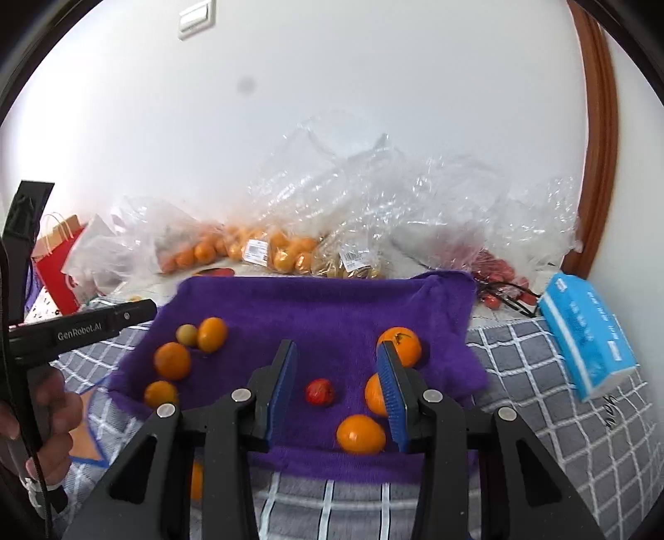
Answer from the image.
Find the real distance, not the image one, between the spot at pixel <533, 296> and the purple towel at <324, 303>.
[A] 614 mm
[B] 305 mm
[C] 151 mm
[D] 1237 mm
B
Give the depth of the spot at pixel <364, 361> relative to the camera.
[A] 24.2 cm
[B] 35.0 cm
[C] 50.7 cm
A
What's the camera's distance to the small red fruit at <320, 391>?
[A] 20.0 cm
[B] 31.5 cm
A
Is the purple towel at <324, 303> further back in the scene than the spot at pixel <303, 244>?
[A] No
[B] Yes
A
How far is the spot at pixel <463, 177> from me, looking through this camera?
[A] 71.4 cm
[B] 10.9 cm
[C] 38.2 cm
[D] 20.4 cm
D
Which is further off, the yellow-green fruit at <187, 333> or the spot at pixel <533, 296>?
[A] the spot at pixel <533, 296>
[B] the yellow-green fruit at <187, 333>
A
